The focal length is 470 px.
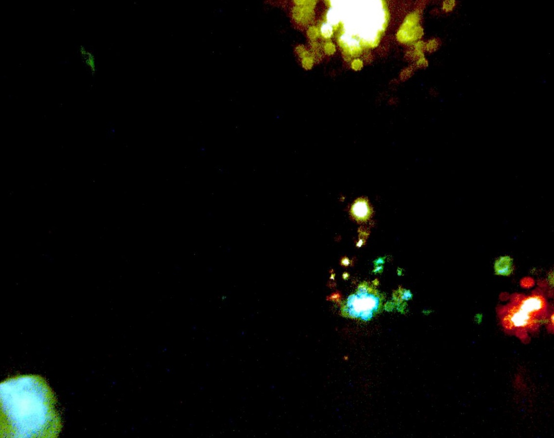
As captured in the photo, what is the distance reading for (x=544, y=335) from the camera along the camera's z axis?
1170 cm

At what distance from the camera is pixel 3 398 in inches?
163

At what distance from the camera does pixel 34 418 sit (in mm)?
4235

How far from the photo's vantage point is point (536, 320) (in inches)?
471

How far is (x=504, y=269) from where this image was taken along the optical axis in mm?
22973

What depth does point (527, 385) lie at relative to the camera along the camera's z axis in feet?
25.1

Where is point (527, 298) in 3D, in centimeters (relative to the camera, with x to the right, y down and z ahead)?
(1238, 370, 2133)

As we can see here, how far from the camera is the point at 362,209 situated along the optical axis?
124ft

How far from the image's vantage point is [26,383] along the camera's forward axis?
420cm

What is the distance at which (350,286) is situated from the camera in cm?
4014
